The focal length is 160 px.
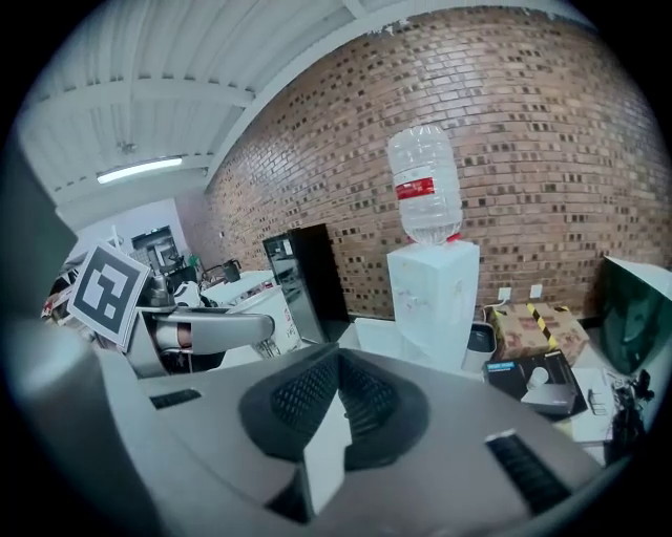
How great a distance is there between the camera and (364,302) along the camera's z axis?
1.39m

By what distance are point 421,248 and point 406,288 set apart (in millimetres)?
182

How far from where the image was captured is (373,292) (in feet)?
4.26

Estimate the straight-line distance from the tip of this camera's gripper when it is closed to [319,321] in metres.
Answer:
1.13

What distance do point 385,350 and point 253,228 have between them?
79.71 inches

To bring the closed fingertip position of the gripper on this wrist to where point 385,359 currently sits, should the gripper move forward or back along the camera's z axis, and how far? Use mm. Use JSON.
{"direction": "back", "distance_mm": 20}

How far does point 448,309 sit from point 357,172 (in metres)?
0.98

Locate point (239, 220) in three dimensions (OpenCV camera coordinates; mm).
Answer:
(-1431, -679, 2027)

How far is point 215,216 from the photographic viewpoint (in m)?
2.50

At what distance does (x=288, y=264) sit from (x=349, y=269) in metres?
0.52

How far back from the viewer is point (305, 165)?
1.15 m

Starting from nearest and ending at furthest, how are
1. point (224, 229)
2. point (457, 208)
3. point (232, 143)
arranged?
point (457, 208), point (232, 143), point (224, 229)

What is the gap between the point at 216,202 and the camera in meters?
2.30

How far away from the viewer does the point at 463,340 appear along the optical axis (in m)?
0.62

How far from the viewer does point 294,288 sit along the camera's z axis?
1164 mm

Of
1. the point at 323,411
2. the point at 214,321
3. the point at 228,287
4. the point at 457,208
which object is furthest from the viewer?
the point at 228,287

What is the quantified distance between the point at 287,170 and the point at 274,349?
1.53 meters

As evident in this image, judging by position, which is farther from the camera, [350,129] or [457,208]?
[350,129]

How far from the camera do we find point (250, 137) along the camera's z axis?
4.371 ft

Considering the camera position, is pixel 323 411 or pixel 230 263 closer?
pixel 323 411

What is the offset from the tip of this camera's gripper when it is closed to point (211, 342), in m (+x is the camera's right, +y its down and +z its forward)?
(-0.098, 0.010, -0.004)

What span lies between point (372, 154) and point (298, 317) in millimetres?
1357

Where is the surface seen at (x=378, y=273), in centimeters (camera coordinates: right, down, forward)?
(31.9, 4.8, 120.8)

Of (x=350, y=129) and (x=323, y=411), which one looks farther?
(x=350, y=129)

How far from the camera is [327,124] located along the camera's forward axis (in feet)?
3.01

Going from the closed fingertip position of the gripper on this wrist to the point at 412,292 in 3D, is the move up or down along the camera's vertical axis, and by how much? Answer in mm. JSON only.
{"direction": "down", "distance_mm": 49}

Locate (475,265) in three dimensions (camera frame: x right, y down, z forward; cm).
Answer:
(54.5, -0.5, 50.8)
